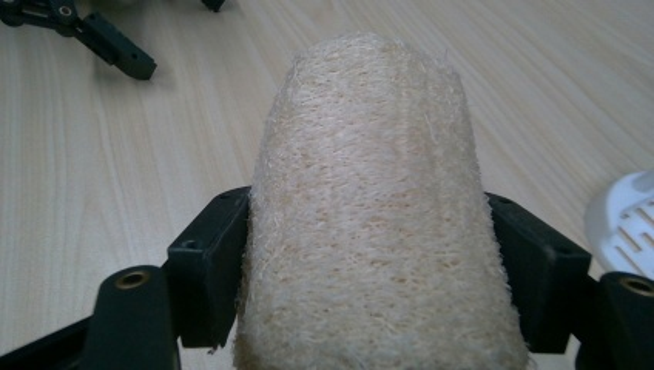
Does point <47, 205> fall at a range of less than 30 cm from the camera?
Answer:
Yes.
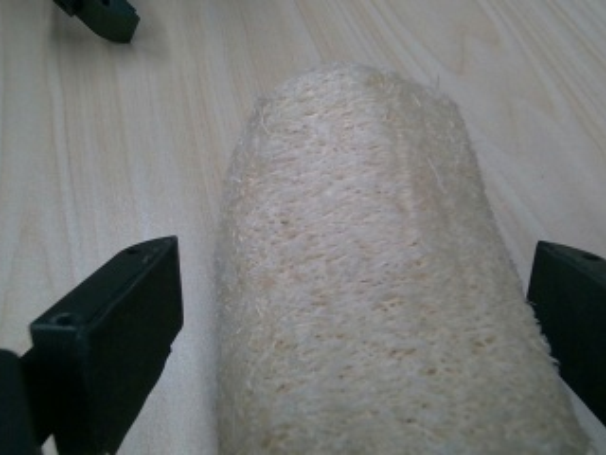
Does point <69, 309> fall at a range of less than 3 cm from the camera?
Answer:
No.
